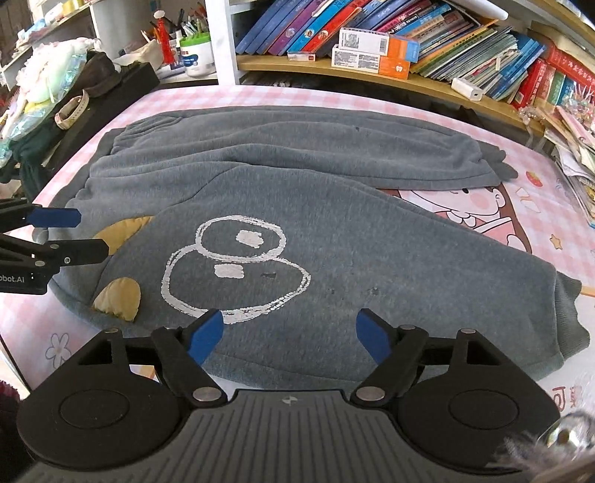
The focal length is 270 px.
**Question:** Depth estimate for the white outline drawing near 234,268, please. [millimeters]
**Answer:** Depth: 224 mm.

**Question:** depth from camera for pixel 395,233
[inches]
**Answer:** Roughly 9 in.

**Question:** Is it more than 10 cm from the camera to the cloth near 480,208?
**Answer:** yes

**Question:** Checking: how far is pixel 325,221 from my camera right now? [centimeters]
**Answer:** Close to 25 cm.

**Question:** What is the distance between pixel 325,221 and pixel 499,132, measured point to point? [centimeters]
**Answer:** Looks like 54 cm.

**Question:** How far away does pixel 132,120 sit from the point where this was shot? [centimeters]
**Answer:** About 43 cm.

